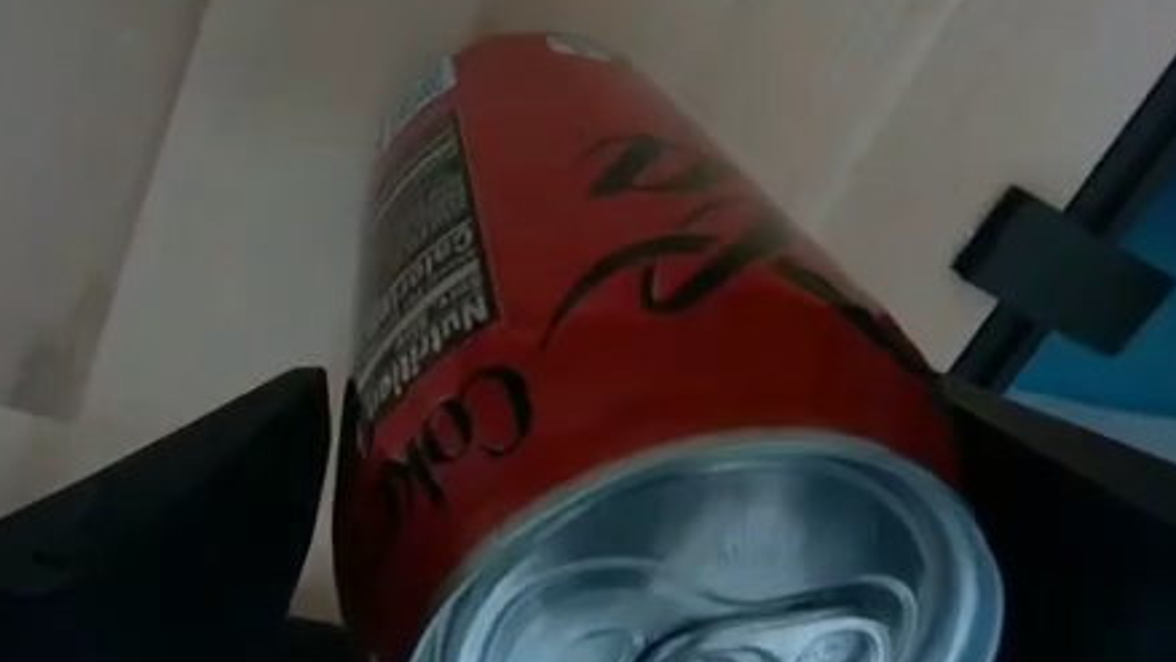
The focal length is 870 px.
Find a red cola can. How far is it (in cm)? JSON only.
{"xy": [625, 389], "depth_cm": 7.2}
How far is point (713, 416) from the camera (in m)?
0.070
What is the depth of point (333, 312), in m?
0.193
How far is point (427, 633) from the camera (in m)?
0.071
